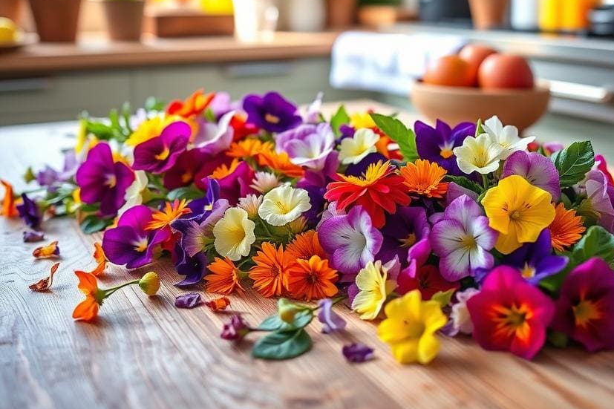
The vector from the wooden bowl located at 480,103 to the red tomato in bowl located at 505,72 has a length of 0.07 metres.
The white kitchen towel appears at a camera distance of 3.00 metres.
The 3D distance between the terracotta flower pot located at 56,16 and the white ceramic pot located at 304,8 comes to 0.71 metres.
